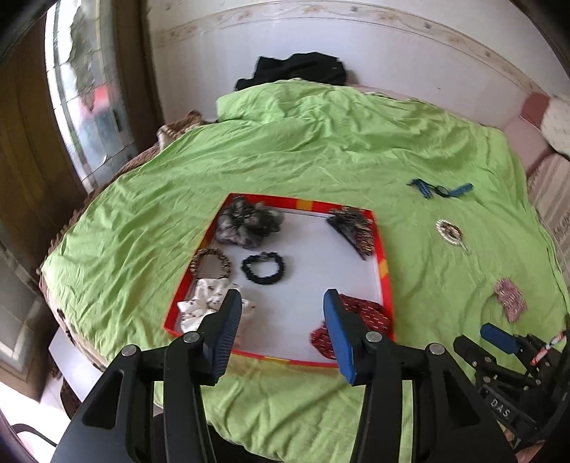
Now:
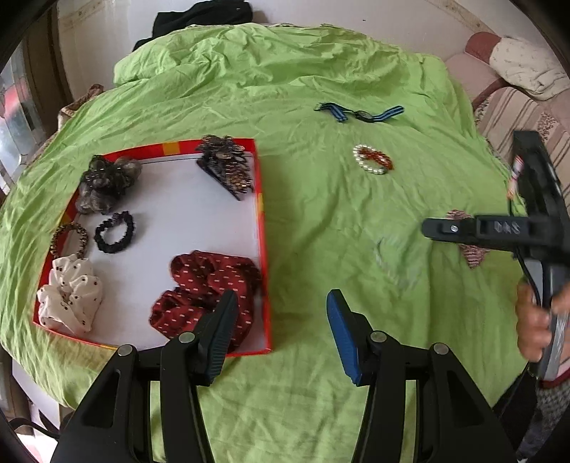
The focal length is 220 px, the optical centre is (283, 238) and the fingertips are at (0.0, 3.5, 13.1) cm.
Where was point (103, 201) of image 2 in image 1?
[250, 239]
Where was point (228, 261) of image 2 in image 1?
[369, 304]
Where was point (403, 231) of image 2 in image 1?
[466, 293]
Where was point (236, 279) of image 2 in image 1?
[381, 316]
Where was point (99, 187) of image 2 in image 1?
[250, 226]
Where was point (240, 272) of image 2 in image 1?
[380, 312]
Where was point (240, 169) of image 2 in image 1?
[367, 236]
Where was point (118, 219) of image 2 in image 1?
[267, 257]
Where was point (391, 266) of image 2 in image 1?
[457, 317]
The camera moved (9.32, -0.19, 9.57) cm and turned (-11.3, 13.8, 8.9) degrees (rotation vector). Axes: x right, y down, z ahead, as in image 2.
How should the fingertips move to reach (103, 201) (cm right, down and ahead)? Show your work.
In image 1: (250, 239)
Lens distortion: too large to triangulate
Depth by eye ≈ 19.5 cm
Right of the camera ≈ -21.6 cm
Down from the camera ≈ -4.4 cm
From the fingertips = (right, down, depth) - fingertips = (-21.6, -4.4, 19.5) - (0.0, 3.5, 13.1) = (-21.6, -7.9, 6.4) cm
Would closing now pinch that exact spot? no
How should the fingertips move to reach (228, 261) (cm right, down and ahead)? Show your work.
In image 1: (369, 304)
Lens distortion: too large to triangulate
Depth by eye ≈ 17.1 cm
Right of the camera = (x - centre x) × depth / focal length = (228 - 283) × 17.1 / 220 = -4.3 cm
Down from the camera = (y - centre y) × depth / focal length = (261 - 238) × 17.1 / 220 = 1.8 cm
From the fingertips = (right, down, depth) - fingertips = (-4.3, 1.8, 17.1) - (0.0, 3.5, 13.1) = (-4.3, -1.7, 4.0) cm
Would closing now pinch that exact spot? no
